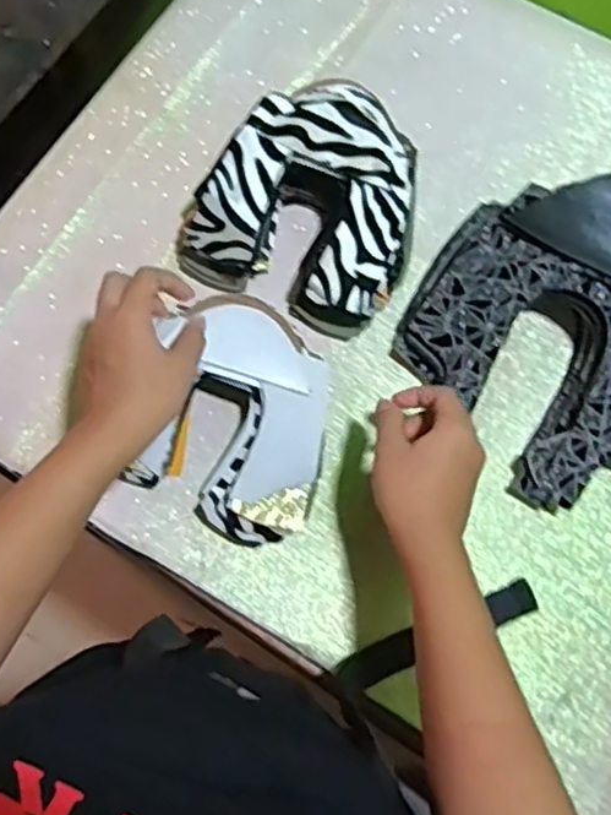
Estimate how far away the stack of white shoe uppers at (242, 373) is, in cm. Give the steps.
Edge pixels: (286, 320), (201, 520)
True size ≈ 16.0 cm
Size in the image = sqrt((286 - 201)^2 + (520 - 320)^2) = 217 px
Focal length ≈ 770 px
Distance = focal length * true size / size in the image = 770 * 16.0 / 217 = 56.8 cm
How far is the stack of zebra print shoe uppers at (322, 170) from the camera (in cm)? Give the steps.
Edge pixels: (381, 103), (293, 315)
True size ≈ 18.0 cm
Size in the image = sqrt((381 - 293)^2 + (315 - 103)^2) = 230 px
Distance = focal length * true size / size in the image = 770 * 18.0 / 230 = 60.3 cm
